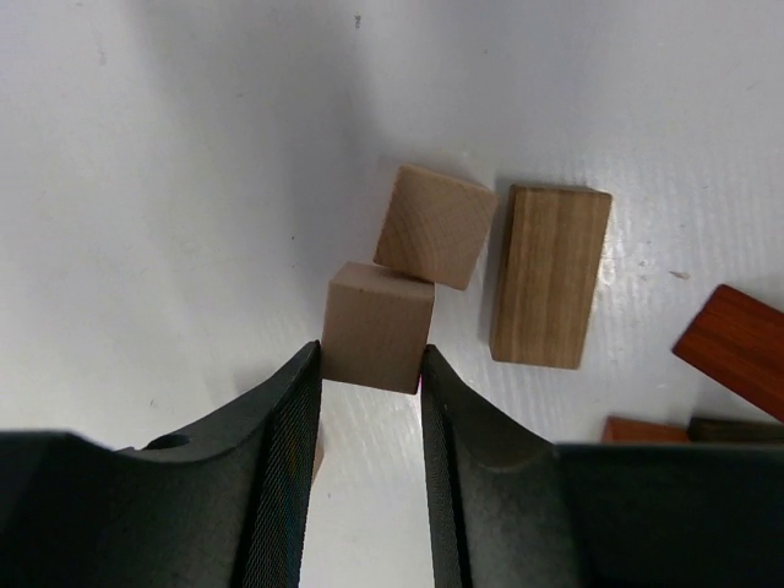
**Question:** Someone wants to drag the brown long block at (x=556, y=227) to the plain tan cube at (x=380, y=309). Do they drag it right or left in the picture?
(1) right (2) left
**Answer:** (2)

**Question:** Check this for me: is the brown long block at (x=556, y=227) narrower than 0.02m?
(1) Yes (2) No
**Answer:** (2)

